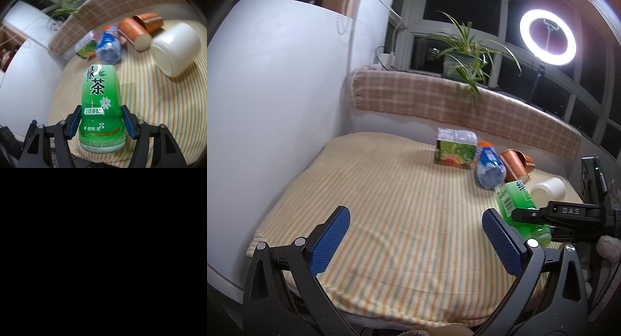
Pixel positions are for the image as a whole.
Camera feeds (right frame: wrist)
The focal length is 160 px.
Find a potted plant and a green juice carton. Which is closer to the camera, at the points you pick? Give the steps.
Potted plant: pixel (465, 57), depth ≈ 44.3 cm
Green juice carton: pixel (455, 151), depth ≈ 35.0 cm
Comparison: 35.0 < 44.3
Closer to the camera: green juice carton
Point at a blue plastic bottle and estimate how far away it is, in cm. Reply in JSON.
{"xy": [488, 168], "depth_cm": 29.4}
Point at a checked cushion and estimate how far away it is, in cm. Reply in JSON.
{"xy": [439, 101], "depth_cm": 43.9}
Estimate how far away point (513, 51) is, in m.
0.799
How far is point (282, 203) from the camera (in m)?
0.195
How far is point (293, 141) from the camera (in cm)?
28.7
